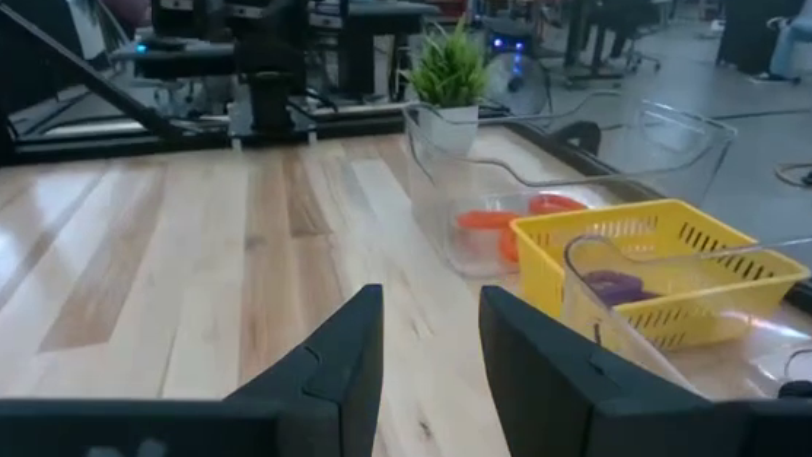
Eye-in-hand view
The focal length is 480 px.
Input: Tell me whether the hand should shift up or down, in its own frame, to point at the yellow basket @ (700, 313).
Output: Down
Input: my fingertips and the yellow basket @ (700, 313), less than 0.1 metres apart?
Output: No
